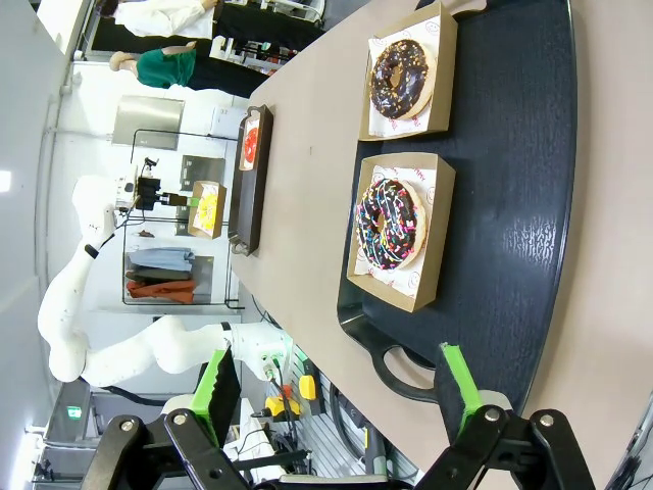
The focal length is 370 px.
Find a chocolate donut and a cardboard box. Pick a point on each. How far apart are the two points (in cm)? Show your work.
Chocolate donut: at (393, 245), depth ≈ 35.4 cm
Cardboard box: at (404, 160), depth ≈ 35.3 cm
Difference across the image ≈ 8.5 cm
Depth difference = 35.4 − 35.3 = 0.1 cm
Distance = √(difference across the image² + depth difference²) = √(8.5² + 0.1²) = 8.5 cm
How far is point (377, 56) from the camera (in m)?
0.389
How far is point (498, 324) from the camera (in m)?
0.277
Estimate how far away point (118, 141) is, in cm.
368.2
